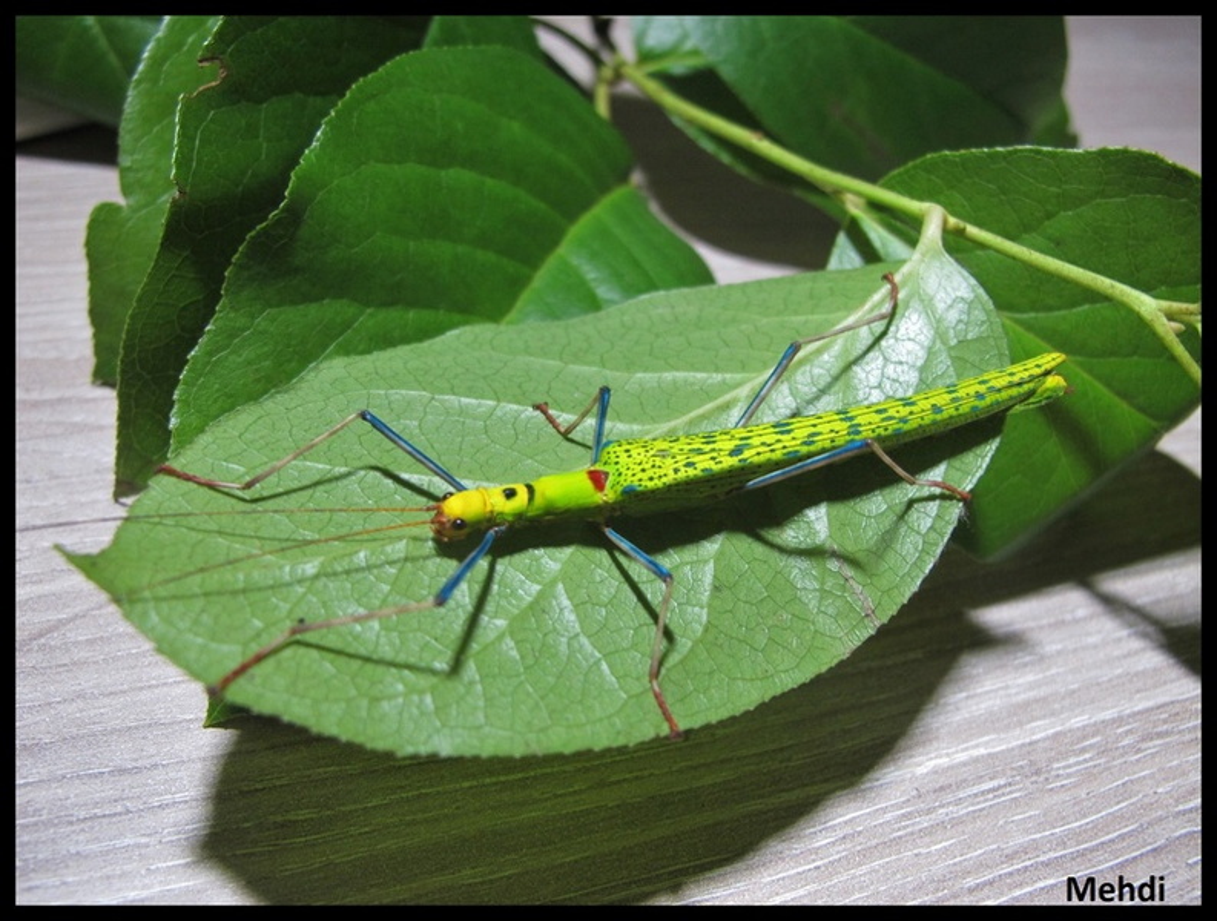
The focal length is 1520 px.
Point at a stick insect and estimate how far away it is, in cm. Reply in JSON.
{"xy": [668, 478], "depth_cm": 14.2}
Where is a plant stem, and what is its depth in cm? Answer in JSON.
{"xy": [918, 211], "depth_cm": 16.2}
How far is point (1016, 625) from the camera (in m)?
0.17
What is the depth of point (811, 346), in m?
0.15
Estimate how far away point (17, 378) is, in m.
0.18
